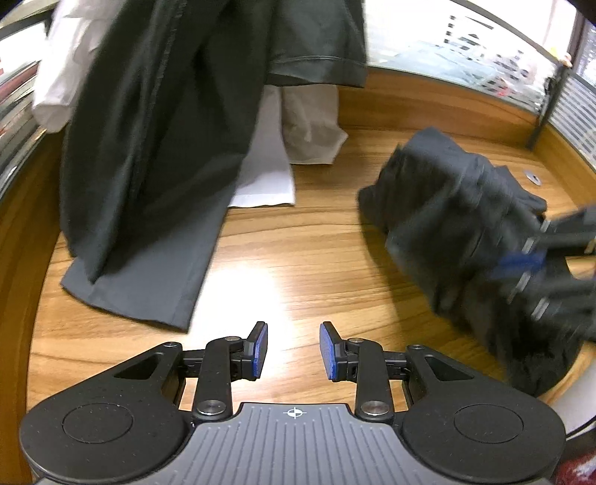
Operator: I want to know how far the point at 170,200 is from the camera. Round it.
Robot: 31 cm
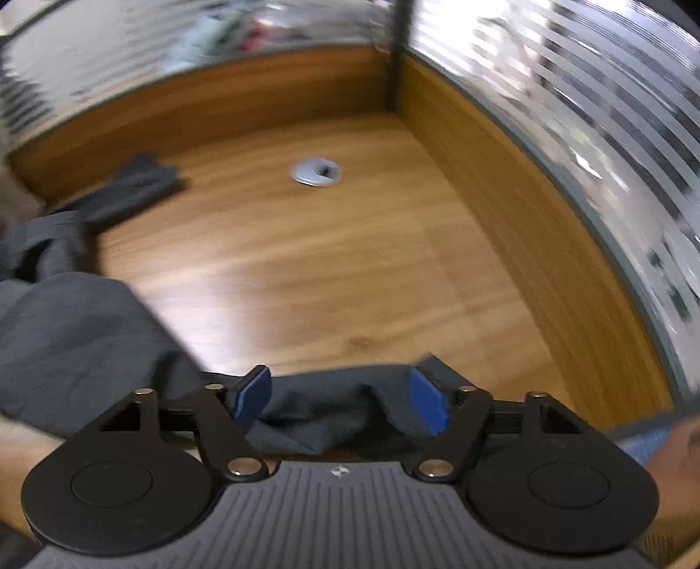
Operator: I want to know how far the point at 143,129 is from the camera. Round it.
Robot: 39 cm
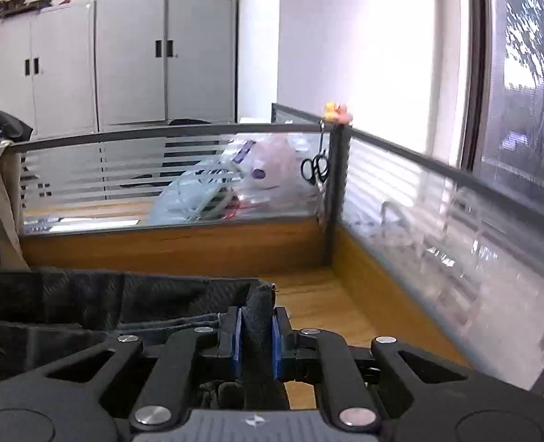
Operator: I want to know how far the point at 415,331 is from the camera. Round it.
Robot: 47 cm
